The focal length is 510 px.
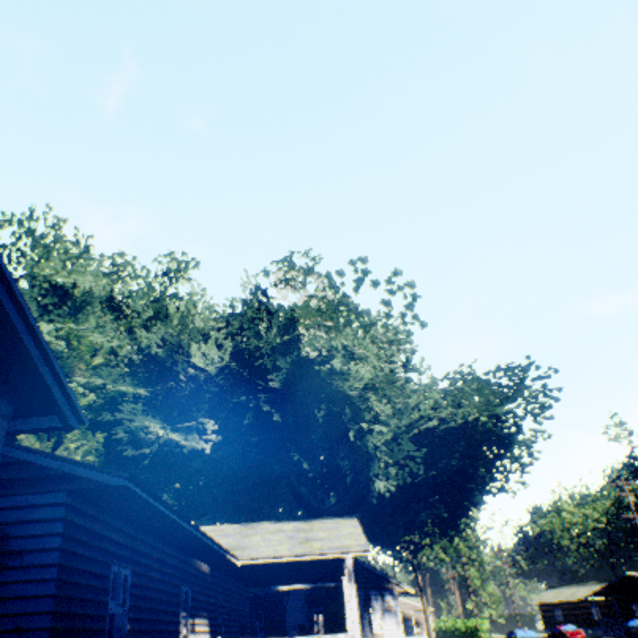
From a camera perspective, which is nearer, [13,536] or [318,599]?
[13,536]

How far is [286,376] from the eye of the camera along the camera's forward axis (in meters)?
25.2

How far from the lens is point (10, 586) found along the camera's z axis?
692 centimetres

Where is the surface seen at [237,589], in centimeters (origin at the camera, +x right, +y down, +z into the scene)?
(-370, 1238, 2135)

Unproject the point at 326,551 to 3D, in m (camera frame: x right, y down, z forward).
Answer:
(0.22, 7.69, 15.82)

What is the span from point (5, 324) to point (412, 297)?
81.9 feet

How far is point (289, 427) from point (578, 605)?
65.8 meters

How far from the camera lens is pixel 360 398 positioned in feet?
72.8

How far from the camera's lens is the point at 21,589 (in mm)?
6894

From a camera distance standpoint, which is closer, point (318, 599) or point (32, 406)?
point (32, 406)

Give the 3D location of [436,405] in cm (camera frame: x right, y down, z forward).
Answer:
(619, 480, 2751)

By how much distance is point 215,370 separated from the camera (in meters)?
24.8

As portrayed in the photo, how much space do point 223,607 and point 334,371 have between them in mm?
11037

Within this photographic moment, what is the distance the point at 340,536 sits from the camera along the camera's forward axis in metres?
17.9

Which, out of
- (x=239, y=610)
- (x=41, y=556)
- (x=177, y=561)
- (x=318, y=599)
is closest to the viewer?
(x=41, y=556)

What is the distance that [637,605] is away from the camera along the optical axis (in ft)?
223

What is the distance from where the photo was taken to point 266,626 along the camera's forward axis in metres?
27.4

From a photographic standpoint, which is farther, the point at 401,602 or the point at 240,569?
the point at 401,602

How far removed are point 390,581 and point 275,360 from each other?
19207 millimetres

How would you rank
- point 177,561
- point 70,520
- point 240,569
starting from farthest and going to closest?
point 240,569 > point 177,561 > point 70,520

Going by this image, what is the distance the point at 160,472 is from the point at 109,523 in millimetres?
25098

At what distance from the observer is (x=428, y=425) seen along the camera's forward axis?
78.8ft

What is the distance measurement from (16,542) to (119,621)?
3359 millimetres
